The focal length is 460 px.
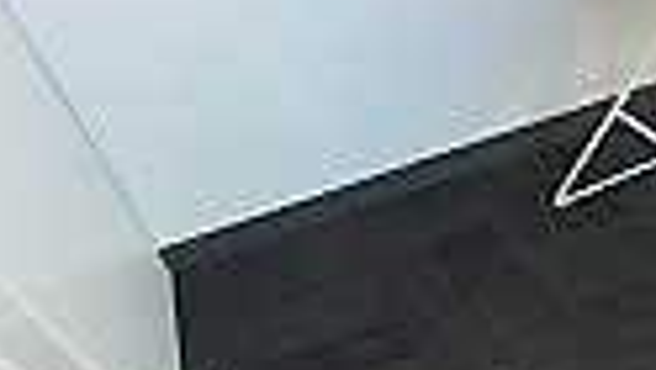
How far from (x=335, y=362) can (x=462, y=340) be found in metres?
0.28

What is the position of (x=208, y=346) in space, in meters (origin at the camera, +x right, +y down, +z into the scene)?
(-0.294, 0.398, 1.114)

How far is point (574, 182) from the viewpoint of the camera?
1.33 meters

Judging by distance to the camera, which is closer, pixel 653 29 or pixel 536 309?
pixel 536 309

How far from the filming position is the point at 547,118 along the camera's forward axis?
1.40 metres

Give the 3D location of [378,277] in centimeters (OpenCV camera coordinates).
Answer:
(12.6, 23.6, 119.0)

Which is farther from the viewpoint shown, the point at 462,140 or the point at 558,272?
the point at 462,140

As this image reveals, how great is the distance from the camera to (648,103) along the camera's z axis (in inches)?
57.47

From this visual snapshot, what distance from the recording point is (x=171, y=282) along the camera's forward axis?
1.27m

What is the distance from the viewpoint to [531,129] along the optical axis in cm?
140.1

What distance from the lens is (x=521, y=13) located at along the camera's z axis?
1156mm

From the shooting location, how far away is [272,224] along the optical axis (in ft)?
4.33

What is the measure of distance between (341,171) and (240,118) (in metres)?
0.34

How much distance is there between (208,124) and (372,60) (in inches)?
16.57

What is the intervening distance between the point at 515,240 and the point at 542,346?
0.28 m

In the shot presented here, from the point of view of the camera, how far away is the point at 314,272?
1230mm

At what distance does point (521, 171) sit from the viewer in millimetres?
1382

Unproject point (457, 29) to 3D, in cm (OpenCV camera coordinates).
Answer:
(30.6, -37.2, 113.1)

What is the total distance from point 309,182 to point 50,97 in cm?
67.6

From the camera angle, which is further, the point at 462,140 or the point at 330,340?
the point at 462,140

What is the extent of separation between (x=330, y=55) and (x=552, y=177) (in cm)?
73.7
